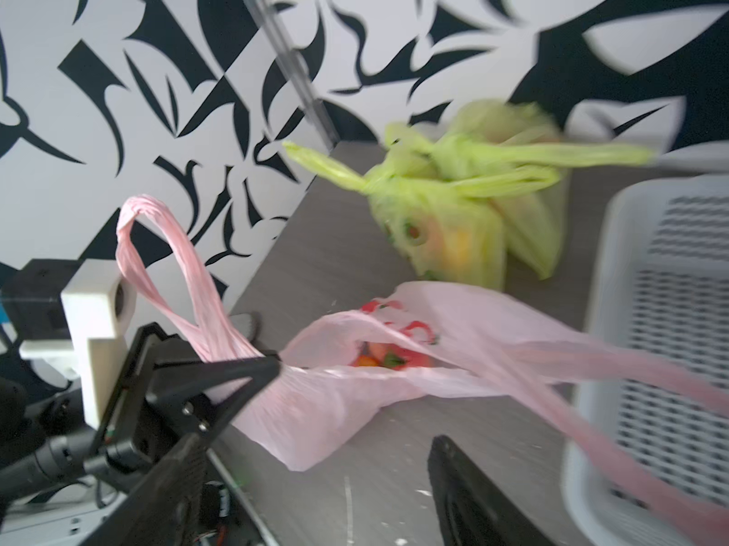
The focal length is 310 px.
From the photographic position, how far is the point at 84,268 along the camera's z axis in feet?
0.46

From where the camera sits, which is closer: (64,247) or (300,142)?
(64,247)

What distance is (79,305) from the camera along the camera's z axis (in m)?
0.13

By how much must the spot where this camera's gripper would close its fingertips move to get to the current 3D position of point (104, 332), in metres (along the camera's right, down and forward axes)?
(-0.118, -0.023, 0.043)

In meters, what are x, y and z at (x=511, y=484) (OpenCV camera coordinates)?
(0.168, 0.230, 0.380)

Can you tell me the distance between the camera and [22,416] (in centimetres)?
16.5

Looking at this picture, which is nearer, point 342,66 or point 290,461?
point 290,461

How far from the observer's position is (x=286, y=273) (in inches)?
26.49

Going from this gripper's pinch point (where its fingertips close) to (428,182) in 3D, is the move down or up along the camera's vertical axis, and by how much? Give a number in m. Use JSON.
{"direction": "up", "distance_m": 0.161}

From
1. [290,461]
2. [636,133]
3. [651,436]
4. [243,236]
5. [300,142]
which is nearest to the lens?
[290,461]

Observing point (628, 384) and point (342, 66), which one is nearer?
point (628, 384)

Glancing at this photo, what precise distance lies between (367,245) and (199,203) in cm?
36.8

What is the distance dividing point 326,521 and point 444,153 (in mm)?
509

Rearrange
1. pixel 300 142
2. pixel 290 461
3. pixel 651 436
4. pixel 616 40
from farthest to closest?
1. pixel 300 142
2. pixel 616 40
3. pixel 651 436
4. pixel 290 461

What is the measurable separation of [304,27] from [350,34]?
0.11 metres

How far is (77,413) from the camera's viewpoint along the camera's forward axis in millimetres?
171

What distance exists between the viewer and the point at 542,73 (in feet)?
1.63

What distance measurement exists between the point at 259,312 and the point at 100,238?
0.32 metres

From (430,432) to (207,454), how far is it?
40.5 centimetres

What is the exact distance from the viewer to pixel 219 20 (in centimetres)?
55.7

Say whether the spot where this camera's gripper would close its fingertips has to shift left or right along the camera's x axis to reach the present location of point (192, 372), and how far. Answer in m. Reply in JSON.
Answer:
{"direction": "left", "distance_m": 0.095}

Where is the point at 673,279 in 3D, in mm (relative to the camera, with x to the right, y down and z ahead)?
(363, 7, 417)

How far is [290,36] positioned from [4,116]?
52.1cm

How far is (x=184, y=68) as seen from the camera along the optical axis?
1.737 feet

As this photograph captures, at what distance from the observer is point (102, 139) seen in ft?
1.50

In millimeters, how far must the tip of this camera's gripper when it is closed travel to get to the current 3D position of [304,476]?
449

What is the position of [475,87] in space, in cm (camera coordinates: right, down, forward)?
(18.7, -29.9, 56.1)
